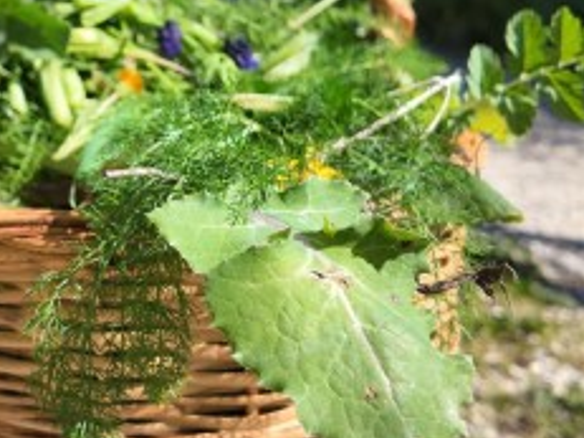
i need the depth for the wild herb bunch
Measure in inches.
Answer: 31.2
At what distance from the camera does the plant stem at x=393, y=115 appear? Measure in inches.
Answer: 30.4
In three-dimensional space, how far apart are the wild herb bunch at x=94, y=135 and the wicker basket at x=24, y=239? Measure in inches.
Answer: 3.4
Does the gap between the lens and the serrated green leaf at x=345, y=355 exceed 10 inches?
Answer: yes
Which of these two is further from the camera: the point at x=350, y=236, the point at x=539, y=41?
Answer: point at x=539, y=41
Let me know the depth of the point at x=413, y=396. Measure in inches.
Answer: 25.2
